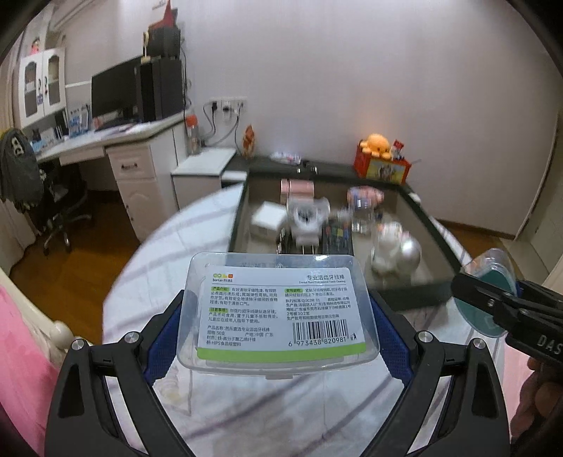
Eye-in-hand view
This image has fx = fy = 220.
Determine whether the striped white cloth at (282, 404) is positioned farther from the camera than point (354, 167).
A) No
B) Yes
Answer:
A) No
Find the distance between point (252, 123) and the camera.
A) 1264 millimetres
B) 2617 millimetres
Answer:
A) 1264 millimetres
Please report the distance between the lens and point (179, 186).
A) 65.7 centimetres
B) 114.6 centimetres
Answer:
B) 114.6 centimetres
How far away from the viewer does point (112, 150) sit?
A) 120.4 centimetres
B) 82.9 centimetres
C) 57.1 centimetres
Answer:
B) 82.9 centimetres
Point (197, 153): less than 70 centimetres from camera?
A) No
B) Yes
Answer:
A) No
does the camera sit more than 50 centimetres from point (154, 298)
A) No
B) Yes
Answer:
A) No
